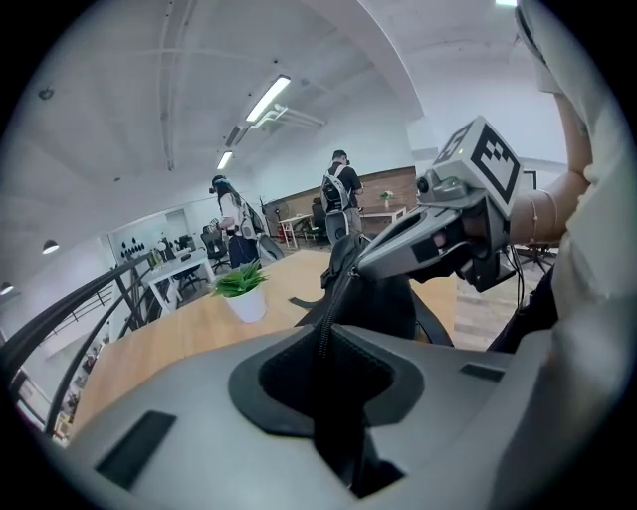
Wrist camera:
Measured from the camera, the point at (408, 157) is 83 in away.
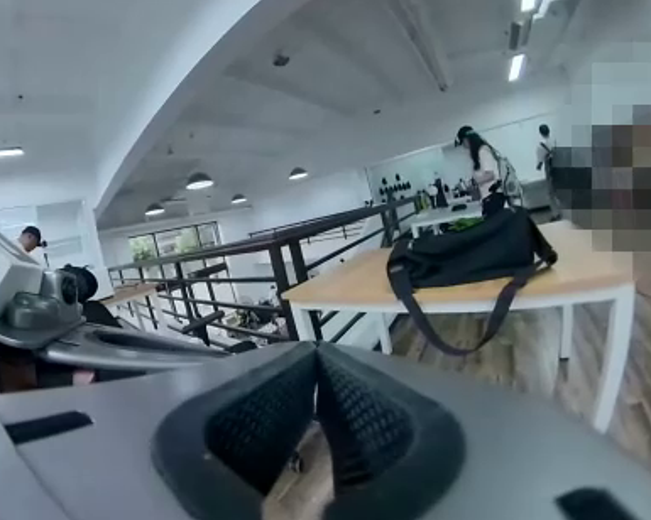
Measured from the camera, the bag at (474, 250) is 28 in away.
